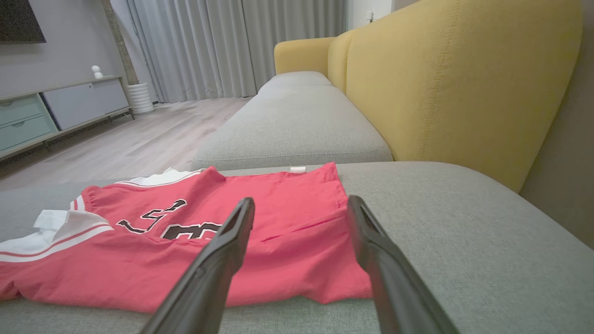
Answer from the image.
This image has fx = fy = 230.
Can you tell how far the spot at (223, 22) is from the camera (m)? Maybe 3.037 m.
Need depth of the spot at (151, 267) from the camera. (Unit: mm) It's roughly 219 mm from the lens.
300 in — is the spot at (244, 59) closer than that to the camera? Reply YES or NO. YES.
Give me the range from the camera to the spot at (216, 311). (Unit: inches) Close to 2.7 in.
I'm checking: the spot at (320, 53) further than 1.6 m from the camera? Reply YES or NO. YES.
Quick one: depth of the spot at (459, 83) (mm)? 443 mm from the camera.
